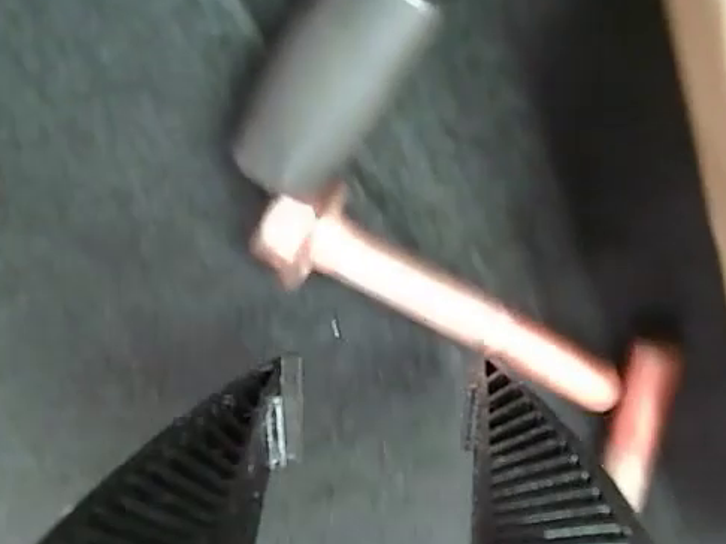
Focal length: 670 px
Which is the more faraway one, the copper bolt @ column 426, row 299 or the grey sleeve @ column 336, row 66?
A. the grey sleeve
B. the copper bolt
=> B
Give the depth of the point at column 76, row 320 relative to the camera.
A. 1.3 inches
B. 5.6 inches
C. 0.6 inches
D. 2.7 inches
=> B
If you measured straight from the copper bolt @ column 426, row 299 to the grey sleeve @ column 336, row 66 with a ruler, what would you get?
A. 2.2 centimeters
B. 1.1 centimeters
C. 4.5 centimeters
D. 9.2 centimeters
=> C
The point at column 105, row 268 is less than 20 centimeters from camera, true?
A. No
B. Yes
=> B
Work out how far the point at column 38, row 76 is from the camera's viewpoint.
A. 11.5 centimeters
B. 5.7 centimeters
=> A
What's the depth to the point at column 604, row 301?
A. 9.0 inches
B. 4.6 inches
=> B
